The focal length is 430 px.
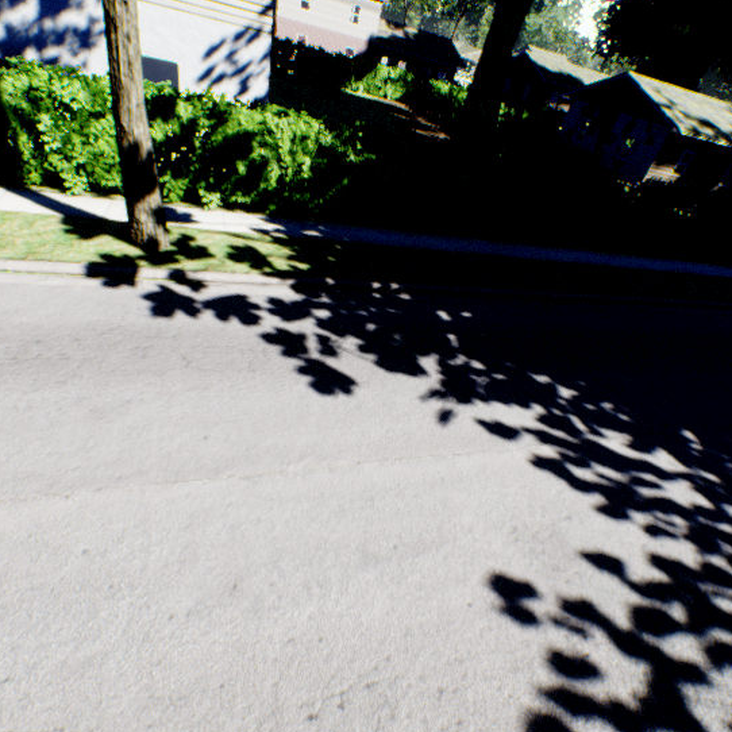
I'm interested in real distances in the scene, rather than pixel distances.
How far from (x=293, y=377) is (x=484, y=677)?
415 cm

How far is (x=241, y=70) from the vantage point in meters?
11.4

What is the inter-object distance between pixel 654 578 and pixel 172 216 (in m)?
10.5

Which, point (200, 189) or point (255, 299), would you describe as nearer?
point (255, 299)

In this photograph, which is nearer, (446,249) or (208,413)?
(208,413)

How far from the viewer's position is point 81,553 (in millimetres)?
3859

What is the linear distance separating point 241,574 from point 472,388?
4.36m

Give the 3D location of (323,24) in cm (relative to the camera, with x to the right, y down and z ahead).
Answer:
(-421, -3433, 4413)

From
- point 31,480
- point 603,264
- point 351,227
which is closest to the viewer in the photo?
point 31,480

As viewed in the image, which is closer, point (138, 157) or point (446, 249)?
point (138, 157)

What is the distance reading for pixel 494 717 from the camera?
3.42 m

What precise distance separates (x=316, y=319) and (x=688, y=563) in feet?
20.4

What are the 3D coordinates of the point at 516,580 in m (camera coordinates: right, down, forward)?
(1.57, 2.22, 4.39)

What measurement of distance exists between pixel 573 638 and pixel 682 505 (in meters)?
2.92

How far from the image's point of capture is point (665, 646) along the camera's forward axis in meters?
4.10

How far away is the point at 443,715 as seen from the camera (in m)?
3.37

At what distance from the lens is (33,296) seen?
6594 mm

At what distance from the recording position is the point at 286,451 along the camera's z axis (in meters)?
5.16

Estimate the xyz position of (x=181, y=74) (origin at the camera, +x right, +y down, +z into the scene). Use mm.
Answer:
(-4622, -7323, 11171)

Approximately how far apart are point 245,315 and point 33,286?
309cm

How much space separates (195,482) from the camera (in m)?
4.61

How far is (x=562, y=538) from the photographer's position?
193 inches

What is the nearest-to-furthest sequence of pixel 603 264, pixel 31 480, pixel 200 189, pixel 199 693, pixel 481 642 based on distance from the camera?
pixel 199 693 < pixel 481 642 < pixel 31 480 < pixel 200 189 < pixel 603 264
